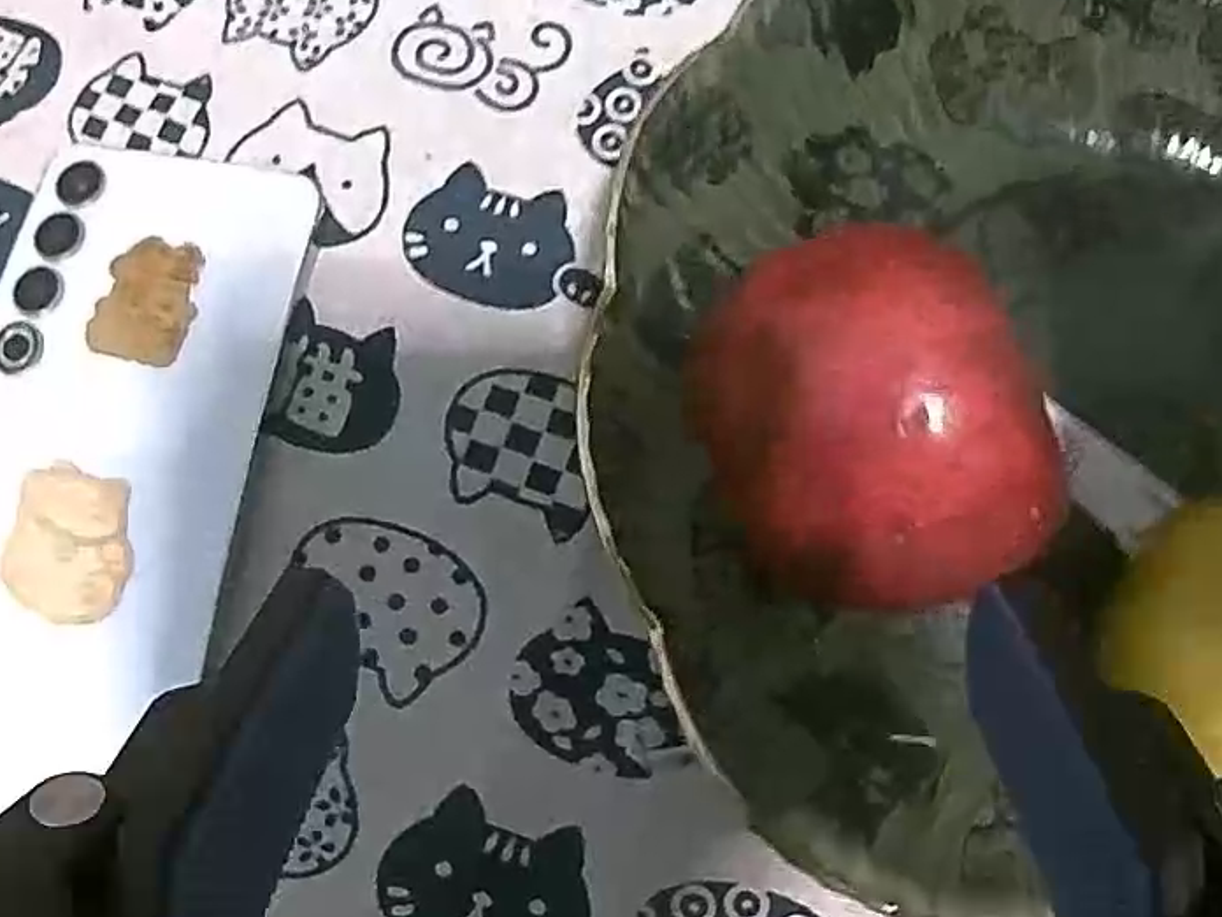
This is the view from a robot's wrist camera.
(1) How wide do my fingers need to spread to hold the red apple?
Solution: roughly 2.2 inches
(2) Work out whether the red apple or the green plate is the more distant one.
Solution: the green plate
